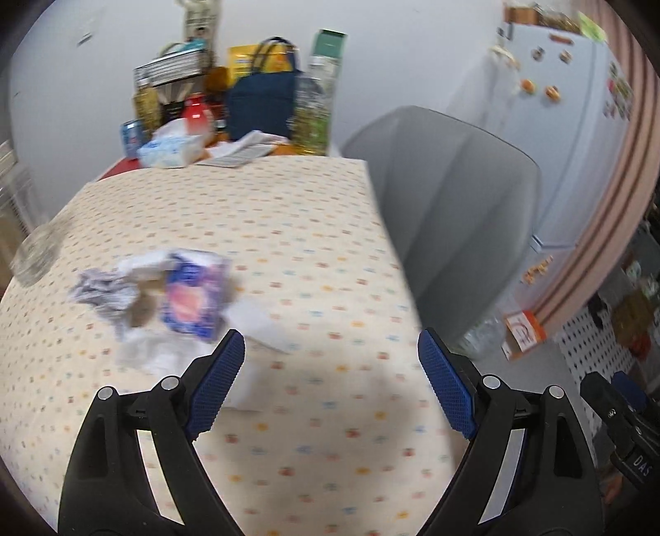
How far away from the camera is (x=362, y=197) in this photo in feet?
1.358

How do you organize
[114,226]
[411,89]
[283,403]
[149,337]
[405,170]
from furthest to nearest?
[411,89], [405,170], [114,226], [283,403], [149,337]

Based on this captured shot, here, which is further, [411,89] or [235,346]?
[411,89]

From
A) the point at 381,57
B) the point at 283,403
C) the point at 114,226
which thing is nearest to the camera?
the point at 283,403

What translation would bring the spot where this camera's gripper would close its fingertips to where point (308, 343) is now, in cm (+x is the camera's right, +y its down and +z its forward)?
(-1.8, 3.4, 8.0)

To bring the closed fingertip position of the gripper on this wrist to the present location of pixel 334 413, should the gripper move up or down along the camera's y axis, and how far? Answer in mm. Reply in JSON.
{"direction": "down", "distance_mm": 78}

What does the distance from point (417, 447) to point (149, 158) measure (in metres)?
0.654

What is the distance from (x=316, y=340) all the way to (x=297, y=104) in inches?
19.33

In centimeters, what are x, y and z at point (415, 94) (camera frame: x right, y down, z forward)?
(34.3, -67.7, 80.8)

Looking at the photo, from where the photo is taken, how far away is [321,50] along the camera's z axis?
0.617 m

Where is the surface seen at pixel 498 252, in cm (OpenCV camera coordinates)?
(28.4, -2.0, 36.0)

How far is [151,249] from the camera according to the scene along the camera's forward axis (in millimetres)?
271

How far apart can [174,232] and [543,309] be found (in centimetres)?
159.6

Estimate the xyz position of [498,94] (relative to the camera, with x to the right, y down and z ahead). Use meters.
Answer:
(0.700, -0.702, 0.694)

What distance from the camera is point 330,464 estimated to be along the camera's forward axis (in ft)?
0.451

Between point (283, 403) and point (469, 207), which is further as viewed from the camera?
point (469, 207)

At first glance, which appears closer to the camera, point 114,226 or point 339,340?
point 339,340

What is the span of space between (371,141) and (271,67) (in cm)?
38.1

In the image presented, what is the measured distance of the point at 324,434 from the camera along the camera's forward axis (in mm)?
155

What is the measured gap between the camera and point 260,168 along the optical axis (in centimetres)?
45.2

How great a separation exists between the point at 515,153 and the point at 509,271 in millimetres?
239

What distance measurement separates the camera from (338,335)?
0.722 feet

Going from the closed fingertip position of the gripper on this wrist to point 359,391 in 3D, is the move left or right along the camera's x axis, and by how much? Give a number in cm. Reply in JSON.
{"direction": "right", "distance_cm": 2.4}

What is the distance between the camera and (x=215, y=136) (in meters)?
0.577

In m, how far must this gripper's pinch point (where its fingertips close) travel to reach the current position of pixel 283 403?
0.088

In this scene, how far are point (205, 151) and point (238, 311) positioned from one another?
494 mm

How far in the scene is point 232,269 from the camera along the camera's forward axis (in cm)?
26.3
